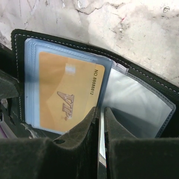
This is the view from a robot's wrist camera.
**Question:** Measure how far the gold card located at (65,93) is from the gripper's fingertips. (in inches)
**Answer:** 1.5 in

